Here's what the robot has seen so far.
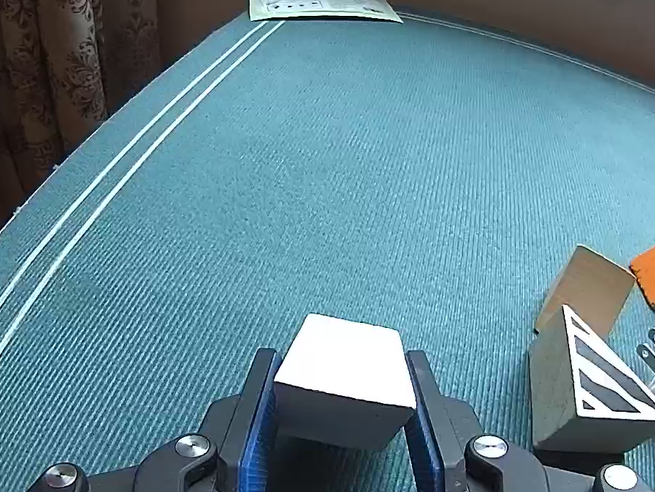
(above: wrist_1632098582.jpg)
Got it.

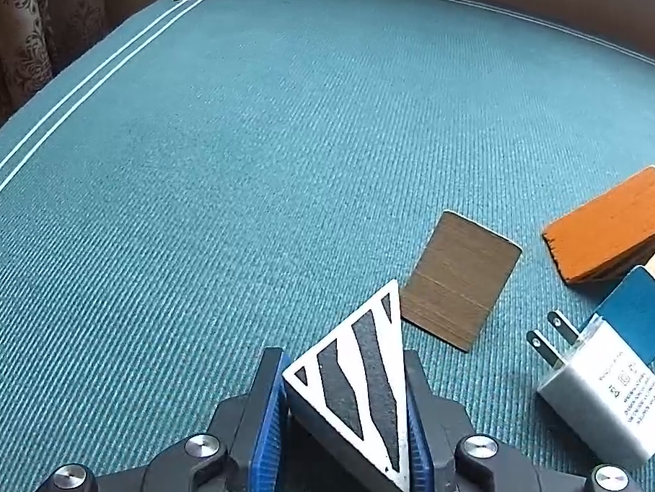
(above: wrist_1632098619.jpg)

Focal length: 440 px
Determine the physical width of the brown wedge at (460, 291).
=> 0.029 meters
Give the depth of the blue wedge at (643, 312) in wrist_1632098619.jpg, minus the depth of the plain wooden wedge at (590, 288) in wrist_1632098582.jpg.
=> -0.022 meters
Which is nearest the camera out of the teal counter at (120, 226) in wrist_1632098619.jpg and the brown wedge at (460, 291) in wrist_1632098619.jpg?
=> The brown wedge
